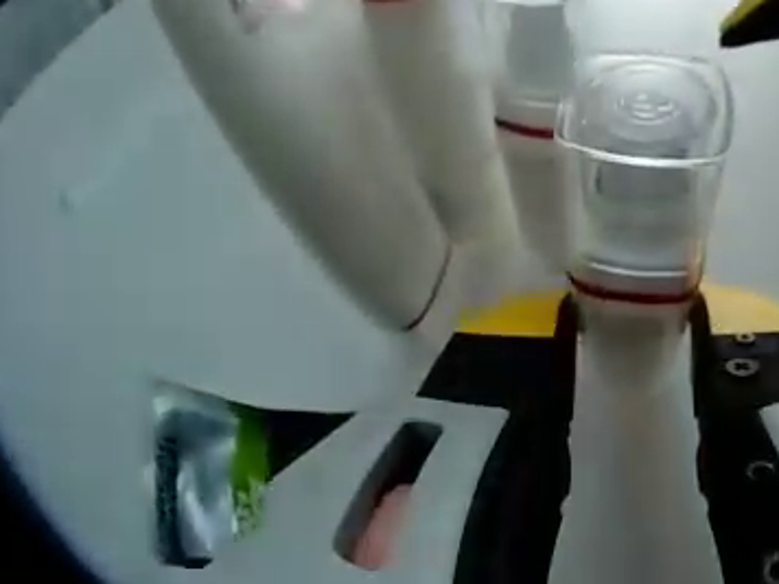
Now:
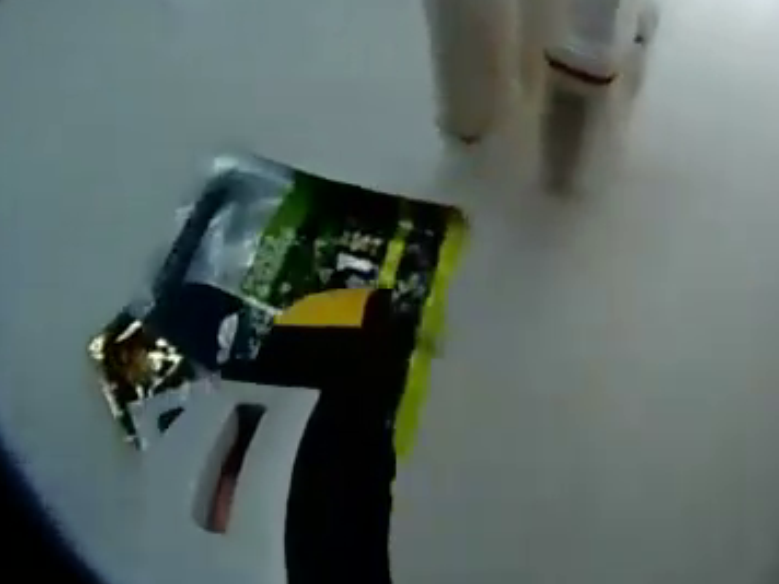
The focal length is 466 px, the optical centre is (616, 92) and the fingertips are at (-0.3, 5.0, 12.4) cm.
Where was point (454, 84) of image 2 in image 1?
[352, 273]
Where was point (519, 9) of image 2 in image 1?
[399, 134]
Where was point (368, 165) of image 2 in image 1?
[310, 377]
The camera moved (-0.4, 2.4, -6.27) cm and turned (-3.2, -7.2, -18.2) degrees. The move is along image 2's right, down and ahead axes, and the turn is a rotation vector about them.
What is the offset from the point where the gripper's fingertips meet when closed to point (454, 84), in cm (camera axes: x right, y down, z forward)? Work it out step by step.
Match in image 1: (352, 273)
Lens distortion: too large to triangulate
Estimated depth ≈ 17.5 cm
Right of the camera ≈ -6.4 cm
Down from the camera ≈ -0.3 cm
Offset = (right, down, depth) - fingertips = (-6.4, -0.3, 17.5) - (-0.3, 5.0, 12.4) = (-6.1, -5.3, 5.1) cm
Between the fingers? no
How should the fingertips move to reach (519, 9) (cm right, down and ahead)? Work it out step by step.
Match in image 1: (399, 134)
Lens distortion: too large to triangulate
Estimated depth ≈ 20.5 cm
Right of the camera = (x - centre x) × depth / focal length = (519 - 616) × 20.5 / 466 = -4.3 cm
Down from the camera = (y - centre y) × depth / focal length = (9 - 92) × 20.5 / 466 = -3.7 cm
Offset = (right, down, depth) - fingertips = (-4.3, -3.7, 20.5) - (-0.3, 5.0, 12.4) = (-4.0, -8.7, 8.1) cm
Between the fingers? no
